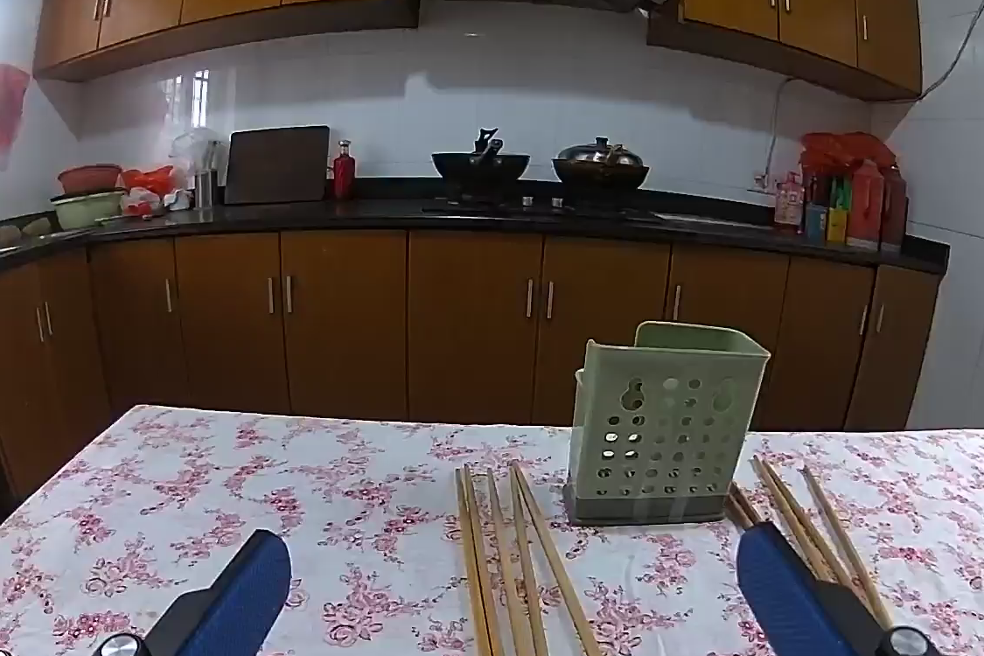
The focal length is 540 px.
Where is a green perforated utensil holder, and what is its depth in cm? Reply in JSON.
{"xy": [664, 406], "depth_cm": 36.5}
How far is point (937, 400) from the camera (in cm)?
161.9
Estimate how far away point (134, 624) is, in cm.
24.3
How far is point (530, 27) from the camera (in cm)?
175.2
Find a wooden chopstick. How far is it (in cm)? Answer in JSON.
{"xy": [538, 517], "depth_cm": 39.7}
